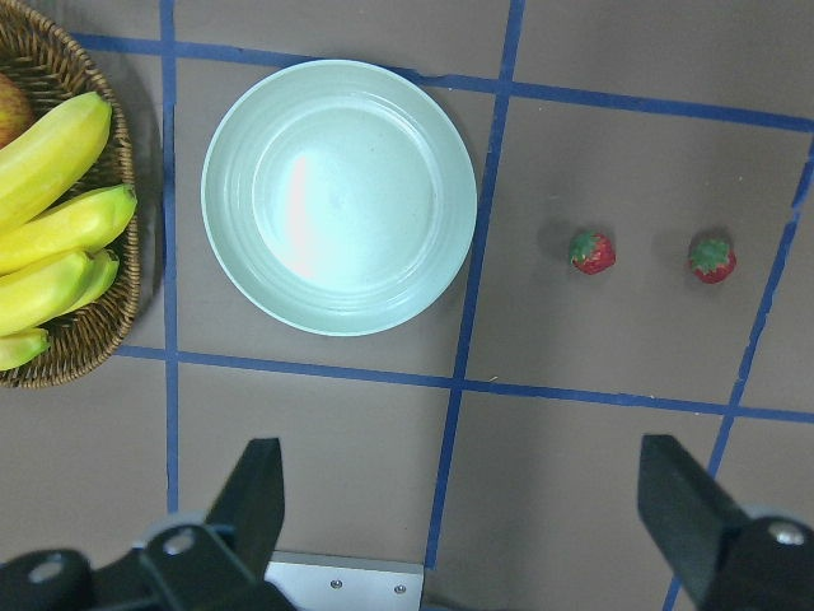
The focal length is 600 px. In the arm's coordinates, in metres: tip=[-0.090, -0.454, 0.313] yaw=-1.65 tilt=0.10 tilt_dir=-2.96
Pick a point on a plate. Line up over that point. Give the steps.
Plate: pixel (340, 196)
Going straight down, the gripper lands at: (429, 234)
Gap right in the picture ~ -0.066 m
Gap up in the picture ~ 0.029 m
Picture right, in the arm's axes = (cos(yaw), sin(yaw)) = (cos(-1.65), sin(-1.65)) = (-0.079, -0.997)
Picture up, in the arm's axes = (-sin(yaw), cos(yaw)) = (0.997, -0.079)
Move = gap right * picture right + gap up * picture up = -0.066 * (-0.079, -0.997) + 0.029 * (0.997, -0.079) = (0.034, 0.064) m
Goal = tip + move = (-0.090, -0.454) + (0.034, 0.064) = (-0.056, -0.390) m
Length of the move = sqrt(0.034**2 + 0.064**2) = 0.072 m
Lined up before moving (within 0.02 m)? 0.072 >= 0.02, so no
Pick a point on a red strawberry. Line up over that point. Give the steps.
Red strawberry: pixel (592, 251)
Going straight down, the gripper lands at: (429, 234)
Gap right in the picture ~ 0.118 m
Gap up in the picture ~ -0.012 m
Picture right, in the arm's axes = (cos(yaw), sin(yaw)) = (cos(-1.65), sin(-1.65)) = (-0.079, -0.997)
Picture up, in the arm's axes = (-sin(yaw), cos(yaw)) = (0.997, -0.079)
Move = gap right * picture right + gap up * picture up = 0.118 * (-0.079, -0.997) + (-0.012) * (0.997, -0.079) = (-0.021, -0.117) m
Goal = tip + move = (-0.090, -0.454) + (-0.021, -0.117) = (-0.111, -0.571) m
Length of the move = sqrt((-0.021)**2 + (-0.117)**2) = 0.119 m
Lined up before moving (within 0.02 m)? 0.119 >= 0.02, so no
